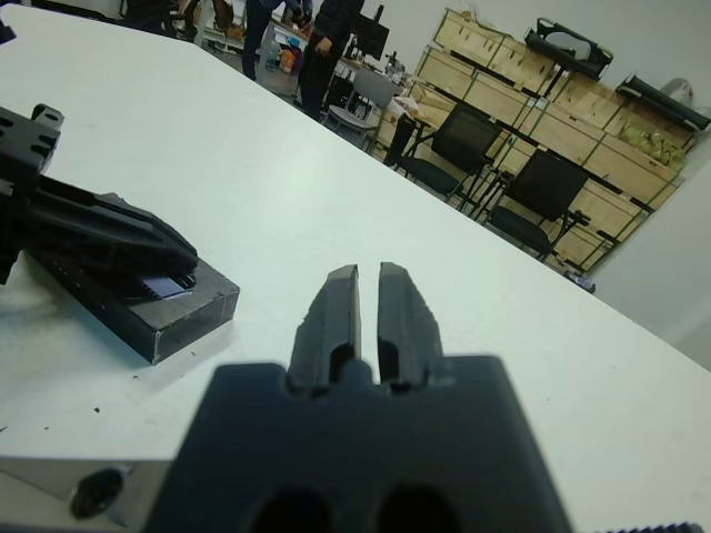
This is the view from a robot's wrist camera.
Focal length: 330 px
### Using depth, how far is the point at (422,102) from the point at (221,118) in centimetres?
approximately 306.5 cm

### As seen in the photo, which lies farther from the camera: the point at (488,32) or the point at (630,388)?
the point at (488,32)

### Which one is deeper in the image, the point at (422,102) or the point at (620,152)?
the point at (422,102)

